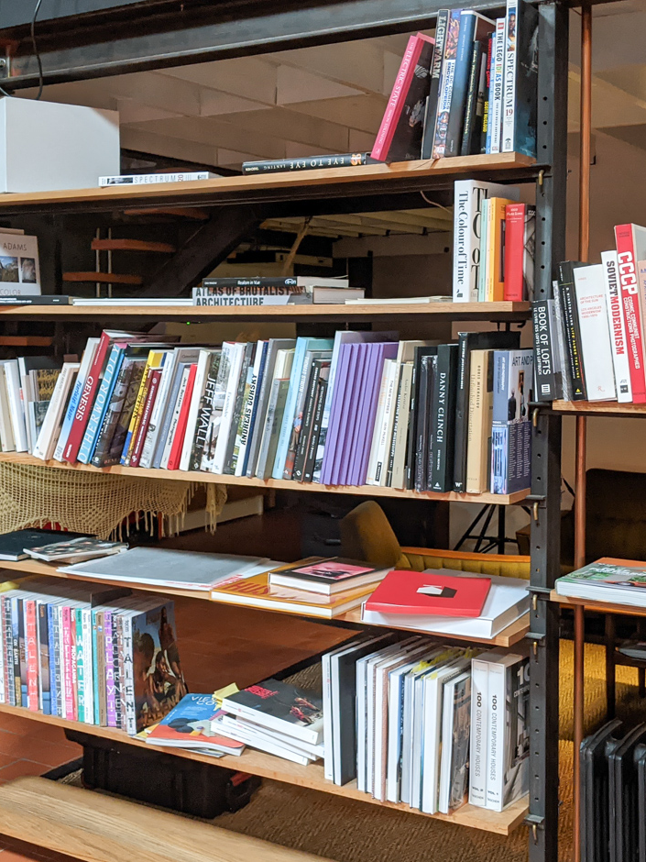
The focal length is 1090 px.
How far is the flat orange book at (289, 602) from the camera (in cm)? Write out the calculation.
Edges: (214, 588), (363, 600)
Actual size: about 32.9 cm
Size in the image = sqrt((363 - 214)^2 + (600 - 588)^2) = 149 px
Depth = focal length * actual size / size in the image = 1090 * 32.9 / 149 = 240.7 cm
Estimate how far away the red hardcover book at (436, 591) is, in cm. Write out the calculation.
Edges: (374, 591), (486, 598)
Actual size: about 23.4 cm
Size in the image = sqrt((486 - 374)^2 + (598 - 591)^2) = 112 px
Depth = focal length * actual size / size in the image = 1090 * 23.4 / 112 = 227.7 cm
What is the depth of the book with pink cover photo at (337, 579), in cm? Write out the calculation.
Edges: (268, 574), (387, 574)
Actual size: about 26.7 cm
Size in the image = 387 - 268 = 119 px
Depth = focal length * actual size / size in the image = 1090 * 26.7 / 119 = 244.6 cm
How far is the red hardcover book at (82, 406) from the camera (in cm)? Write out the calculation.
Edges: (102, 334), (64, 461)
Actual size: about 32.8 cm
Size in the image = sqrt((102 - 64)^2 + (461 - 334)^2) = 133 px
Depth = focal length * actual size / size in the image = 1090 * 32.8 / 133 = 268.8 cm
